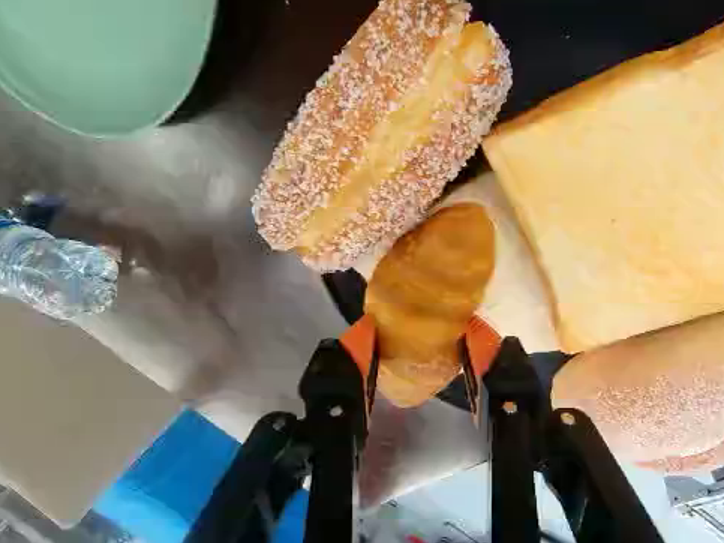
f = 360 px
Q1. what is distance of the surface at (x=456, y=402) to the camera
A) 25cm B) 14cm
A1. A

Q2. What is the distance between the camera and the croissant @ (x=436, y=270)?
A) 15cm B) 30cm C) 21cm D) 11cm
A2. A

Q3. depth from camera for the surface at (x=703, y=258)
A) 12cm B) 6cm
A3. A

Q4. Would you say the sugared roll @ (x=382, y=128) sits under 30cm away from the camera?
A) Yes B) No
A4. A

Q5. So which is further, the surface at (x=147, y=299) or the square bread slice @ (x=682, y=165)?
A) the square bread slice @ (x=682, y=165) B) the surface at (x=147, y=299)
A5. B

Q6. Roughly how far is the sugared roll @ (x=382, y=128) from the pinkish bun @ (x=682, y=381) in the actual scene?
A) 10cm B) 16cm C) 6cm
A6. B

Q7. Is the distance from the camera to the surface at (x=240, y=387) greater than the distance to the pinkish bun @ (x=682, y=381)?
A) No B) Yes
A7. B

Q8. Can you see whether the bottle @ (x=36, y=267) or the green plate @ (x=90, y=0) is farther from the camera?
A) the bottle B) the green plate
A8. A

